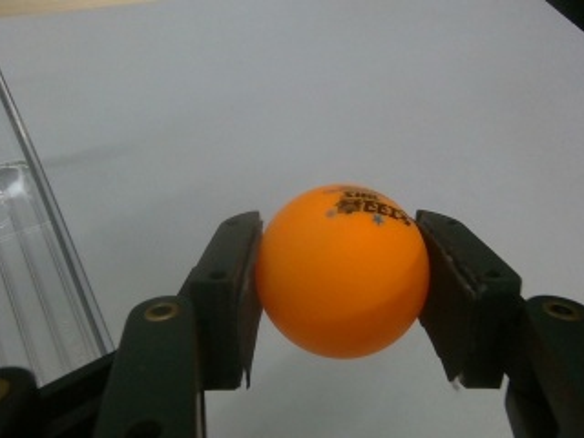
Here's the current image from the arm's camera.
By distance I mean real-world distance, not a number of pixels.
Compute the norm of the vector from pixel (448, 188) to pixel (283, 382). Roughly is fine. 174mm
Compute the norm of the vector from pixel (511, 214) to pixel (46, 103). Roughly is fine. 307mm
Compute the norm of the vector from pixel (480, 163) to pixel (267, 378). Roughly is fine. 225mm
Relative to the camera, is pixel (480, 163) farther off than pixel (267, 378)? yes
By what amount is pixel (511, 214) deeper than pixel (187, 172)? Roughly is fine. 48mm
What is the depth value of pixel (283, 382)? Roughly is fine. 182mm
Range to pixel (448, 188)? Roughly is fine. 274mm
